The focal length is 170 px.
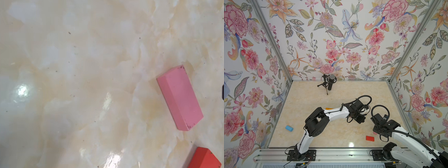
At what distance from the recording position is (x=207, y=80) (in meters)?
0.214

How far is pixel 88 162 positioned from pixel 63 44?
0.094m

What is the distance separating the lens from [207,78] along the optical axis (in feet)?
0.702

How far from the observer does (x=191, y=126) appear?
174 mm

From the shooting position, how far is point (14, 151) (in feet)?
0.398

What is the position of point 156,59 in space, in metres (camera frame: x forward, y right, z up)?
(0.185, 0.048, 0.024)

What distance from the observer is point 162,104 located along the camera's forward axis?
18.0 centimetres

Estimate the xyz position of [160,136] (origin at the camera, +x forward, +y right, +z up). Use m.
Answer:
(0.174, 0.051, -0.052)

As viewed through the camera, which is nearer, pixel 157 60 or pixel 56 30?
pixel 56 30

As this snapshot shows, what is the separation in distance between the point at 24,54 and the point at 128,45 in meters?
0.092

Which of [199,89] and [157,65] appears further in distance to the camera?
[199,89]

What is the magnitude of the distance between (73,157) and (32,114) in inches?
1.78

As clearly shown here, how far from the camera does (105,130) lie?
0.151 metres

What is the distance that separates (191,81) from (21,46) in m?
0.177

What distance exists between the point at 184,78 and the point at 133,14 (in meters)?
0.081

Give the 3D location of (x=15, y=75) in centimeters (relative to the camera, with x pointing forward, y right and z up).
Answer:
(13.0, -7.0, 0.5)

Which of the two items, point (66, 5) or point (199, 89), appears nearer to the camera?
point (66, 5)

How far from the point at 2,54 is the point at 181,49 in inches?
6.92

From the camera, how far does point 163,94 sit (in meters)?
0.181

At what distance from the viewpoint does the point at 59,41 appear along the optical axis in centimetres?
14.6

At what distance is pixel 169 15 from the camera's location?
0.201 m

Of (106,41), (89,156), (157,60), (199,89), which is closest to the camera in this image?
(89,156)

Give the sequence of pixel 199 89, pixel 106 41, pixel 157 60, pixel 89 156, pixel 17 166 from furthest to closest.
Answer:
pixel 199 89 → pixel 157 60 → pixel 106 41 → pixel 89 156 → pixel 17 166
